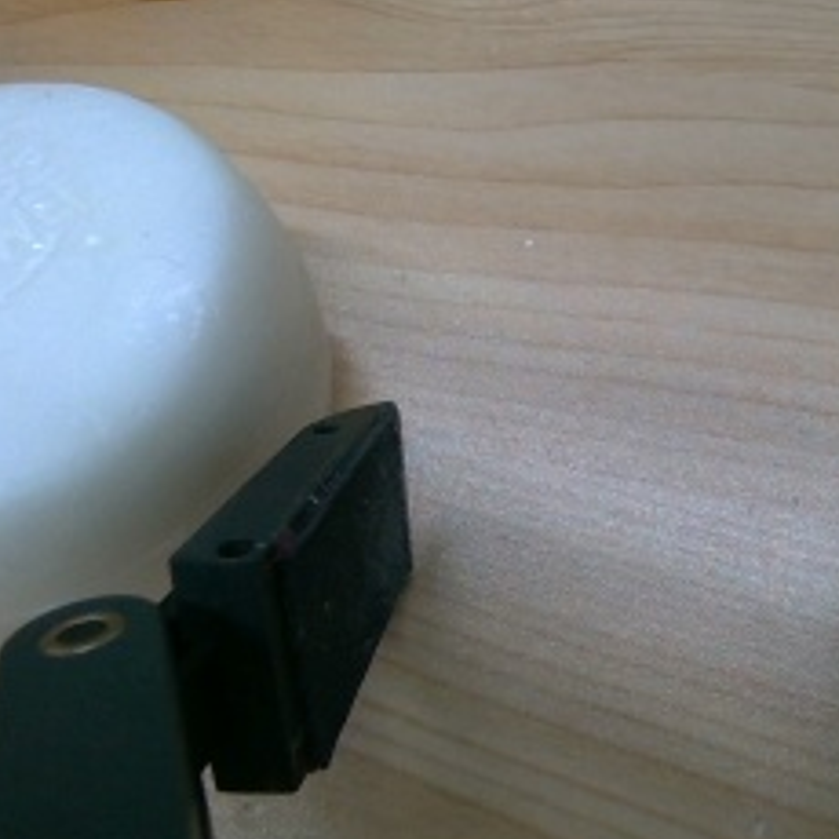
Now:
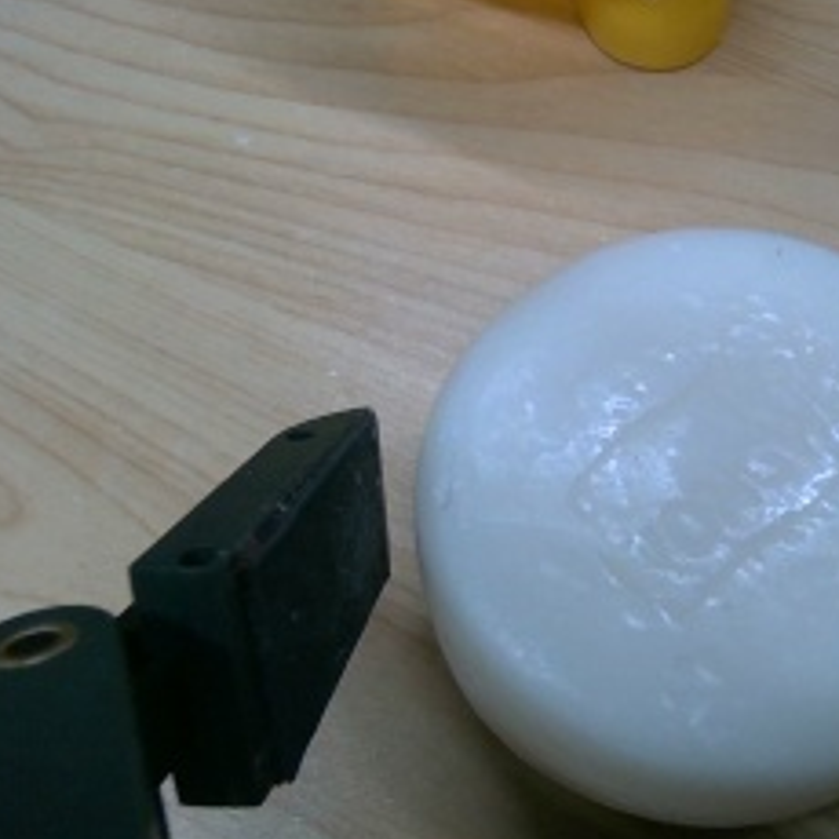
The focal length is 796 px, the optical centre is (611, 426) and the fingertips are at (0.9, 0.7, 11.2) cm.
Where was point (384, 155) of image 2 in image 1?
out of view
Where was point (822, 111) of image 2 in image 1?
[324, 16]
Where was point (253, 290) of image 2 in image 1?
out of view
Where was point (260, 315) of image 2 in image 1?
out of view
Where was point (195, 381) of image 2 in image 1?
out of view
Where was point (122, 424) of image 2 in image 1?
out of view
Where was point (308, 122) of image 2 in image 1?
out of view
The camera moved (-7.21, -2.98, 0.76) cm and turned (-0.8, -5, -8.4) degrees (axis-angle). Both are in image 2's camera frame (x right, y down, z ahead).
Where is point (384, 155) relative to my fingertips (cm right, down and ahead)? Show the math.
Match in image 1: out of view, so can't triangulate
Depth: about 15.0 cm
Right of the camera = (x - centre x) * depth / focal length = (384 - 611) * 15.0 / 796 = -4.3 cm
Down from the camera = (y - centre y) * depth / focal length = (155 - 426) * 15.0 / 796 = -5.1 cm
From the fingertips = (right, down, depth) - fingertips = (-4.3, -5.1, 15.0) - (0.9, 0.7, 11.2) = (-5.2, -5.8, 3.8) cm
Between the fingers? no
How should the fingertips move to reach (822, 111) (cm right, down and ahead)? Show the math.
Match in image 1: (324, 16)
Lens distortion: small
Corrected for the turn = (324, 16) rotated by (0.8, 5, 8.4) degrees = (460, -20)
Disparity in x = 460 - 822 = -362 px
Pixels from centre = 460 - 611 = -151 px
Depth = (focal length * move right - pixels from centre * move ahead) / disparity = (796 * (-7.21) - (-151) * 0.76) / (-362) = (-5739.16 - (-114.76)) / (-362) = -5624.4 / (-362) = 15.5 cm
Right of the camera = (x - centre x) * depth / focal length = (822 - 611) * 15.5 / 796 = 4.1 cm
Down from the camera = (y - centre y) * depth / focal length = (111 - 426) * 15.5 / 796 = -6.1 cm
From the fingertips = (right, down, depth) - fingertips = (4.1, -6.1, 15.5) - (0.9, 0.7, 11.2) = (3.2, -6.8, 4.3) cm
Between the fingers? no
